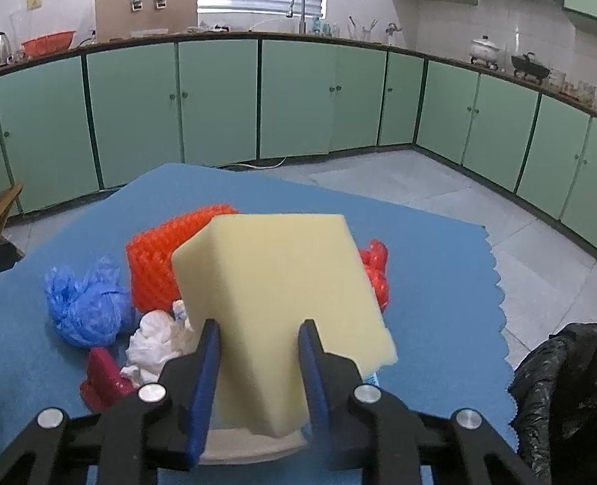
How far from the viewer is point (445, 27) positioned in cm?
230.4

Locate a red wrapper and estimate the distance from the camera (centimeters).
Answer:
(103, 378), 19.0 centimeters

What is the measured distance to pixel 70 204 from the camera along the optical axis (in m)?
1.42

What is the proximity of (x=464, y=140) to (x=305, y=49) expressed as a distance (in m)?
1.24

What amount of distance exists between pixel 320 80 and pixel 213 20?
77.1cm

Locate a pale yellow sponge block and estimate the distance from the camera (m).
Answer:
[286, 295], 0.121 m

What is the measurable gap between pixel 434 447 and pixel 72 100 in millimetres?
1622

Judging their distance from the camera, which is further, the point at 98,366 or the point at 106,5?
the point at 106,5

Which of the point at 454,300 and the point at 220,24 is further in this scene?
the point at 220,24

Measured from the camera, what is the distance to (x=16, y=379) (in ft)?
0.64

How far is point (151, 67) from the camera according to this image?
1.29 meters

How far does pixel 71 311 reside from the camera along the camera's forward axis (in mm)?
227

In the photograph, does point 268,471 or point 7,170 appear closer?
point 268,471

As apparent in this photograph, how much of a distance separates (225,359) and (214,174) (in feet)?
1.60

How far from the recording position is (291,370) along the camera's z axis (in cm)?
11.2

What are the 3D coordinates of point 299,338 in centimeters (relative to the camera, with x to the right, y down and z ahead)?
(0.1, 3.3, 11.3)

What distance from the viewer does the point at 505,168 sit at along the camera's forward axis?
1873 millimetres

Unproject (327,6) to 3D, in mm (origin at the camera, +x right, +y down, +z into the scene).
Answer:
(262, -1707, 2047)

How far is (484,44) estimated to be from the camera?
1.84m
